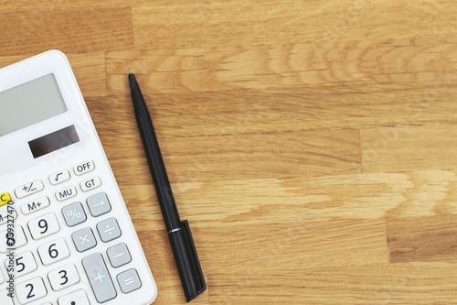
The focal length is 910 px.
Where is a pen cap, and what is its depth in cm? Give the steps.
Location: (187, 262)
Opposite edges: (181, 223), (196, 296)
Size in pixels = √((196 − 181)² + (296 − 223)²) = 75 px
Real size ≈ 4.5 cm
Depth = focal length × real size / size in pixels = 910 × 4.5 / 75 = 54.6 cm
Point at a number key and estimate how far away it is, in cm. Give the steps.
Location: (63, 277)
Opposite edges: (50, 282), (77, 271)
Size in pixels = √((77 − 50)² + (282 − 271)²) = 29 px
Real size ≈ 1.6 cm
Depth = focal length × real size / size in pixels = 910 × 1.6 / 29 = 50.2 cm
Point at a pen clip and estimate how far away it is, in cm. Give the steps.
Location: (194, 261)
Opposite edges: (185, 220), (199, 293)
Size in pixels = √((199 − 185)² + (293 − 220)²) = 74 px
Real size ≈ 4.5 cm
Depth = focal length × real size / size in pixels = 910 × 4.5 / 74 = 55.3 cm
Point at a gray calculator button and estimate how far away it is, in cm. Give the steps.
Location: (99, 277)
Opposite edges: (90, 255), (108, 299)
Size in pixels = √((108 − 90)² + (299 − 255)²) = 48 px
Real size ≈ 2.7 cm
Depth = focal length × real size / size in pixels = 910 × 2.7 / 48 = 51.2 cm
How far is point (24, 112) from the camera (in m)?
0.53
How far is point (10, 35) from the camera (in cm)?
56.3
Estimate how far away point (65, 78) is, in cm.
53.7
